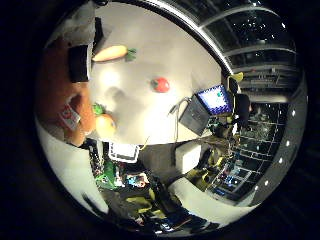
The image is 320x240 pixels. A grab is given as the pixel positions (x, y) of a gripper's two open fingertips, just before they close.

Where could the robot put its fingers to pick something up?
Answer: [[160, 76], [161, 93]]

